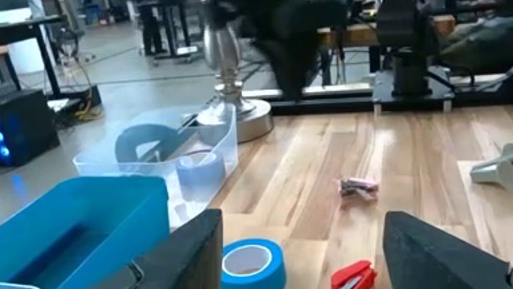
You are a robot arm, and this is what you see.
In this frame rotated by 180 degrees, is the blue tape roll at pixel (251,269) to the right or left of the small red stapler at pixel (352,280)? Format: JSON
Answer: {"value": "right"}
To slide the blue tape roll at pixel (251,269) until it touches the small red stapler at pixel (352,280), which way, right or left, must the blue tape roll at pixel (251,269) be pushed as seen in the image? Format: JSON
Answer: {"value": "right"}
